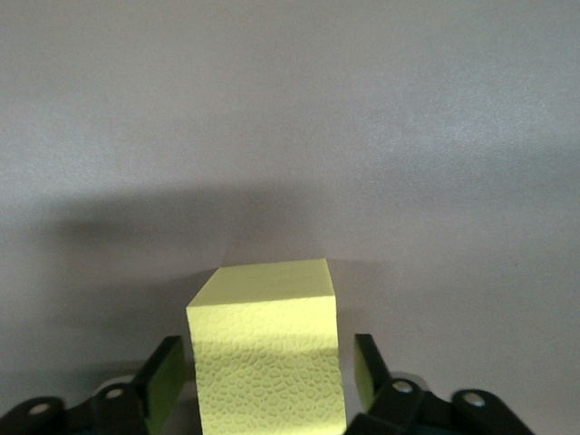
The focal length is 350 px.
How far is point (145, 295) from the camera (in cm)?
20.1
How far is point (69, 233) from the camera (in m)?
0.198
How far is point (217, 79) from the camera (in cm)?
18.5
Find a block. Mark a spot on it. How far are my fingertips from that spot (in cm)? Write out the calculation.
Where the fingertips would meet: at (269, 346), depth ≈ 16.4 cm
Block: at (263, 319), depth ≈ 13.4 cm
Ahead = object depth - fingertip depth = 13.4 - 16.4 = -3.0 cm
Right of the fingertips ≈ 0.0 cm
Down from the fingertips ≈ -2.1 cm
Total distance = sqrt(ahead^2 + right^2 + down^2) = sqrt((-3.0)^2 + 0.0^2 + (-2.1)^2) = 3.7 cm
